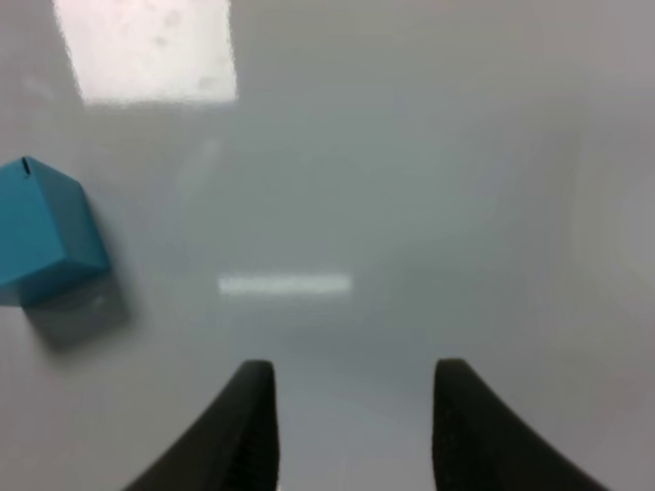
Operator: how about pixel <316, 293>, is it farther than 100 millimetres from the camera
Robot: yes
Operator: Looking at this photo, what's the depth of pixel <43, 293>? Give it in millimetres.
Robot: Depth: 231 millimetres.
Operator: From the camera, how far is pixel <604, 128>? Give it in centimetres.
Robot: Depth: 23.9 centimetres.
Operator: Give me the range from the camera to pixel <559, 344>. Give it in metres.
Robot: 0.235 metres.
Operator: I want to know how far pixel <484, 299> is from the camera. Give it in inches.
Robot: Somewhere near 9.3 inches.
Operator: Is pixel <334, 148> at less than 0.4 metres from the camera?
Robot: yes
